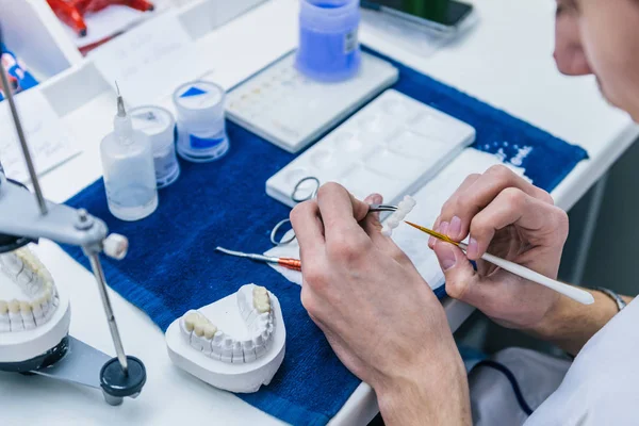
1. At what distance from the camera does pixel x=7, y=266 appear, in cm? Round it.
72 cm.
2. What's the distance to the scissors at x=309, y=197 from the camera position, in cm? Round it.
88 cm.
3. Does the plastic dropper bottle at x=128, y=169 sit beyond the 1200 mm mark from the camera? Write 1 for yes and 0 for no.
0
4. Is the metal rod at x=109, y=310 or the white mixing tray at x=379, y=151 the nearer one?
The metal rod.
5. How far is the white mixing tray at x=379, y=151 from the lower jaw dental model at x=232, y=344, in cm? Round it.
25 cm.
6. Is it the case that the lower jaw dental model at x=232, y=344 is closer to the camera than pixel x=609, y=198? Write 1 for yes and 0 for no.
1
